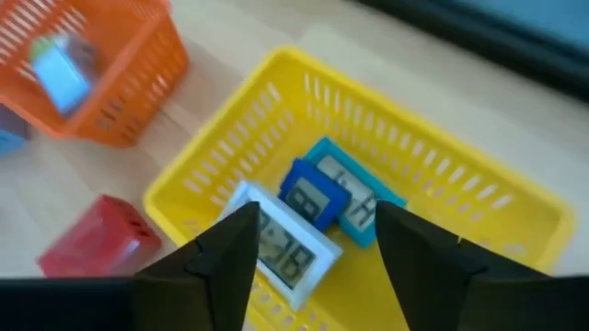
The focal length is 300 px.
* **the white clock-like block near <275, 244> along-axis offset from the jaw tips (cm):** 3
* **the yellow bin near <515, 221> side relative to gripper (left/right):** right
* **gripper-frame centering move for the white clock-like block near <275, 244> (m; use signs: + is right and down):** [-0.02, 0.04]
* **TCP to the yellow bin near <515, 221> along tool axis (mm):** 16
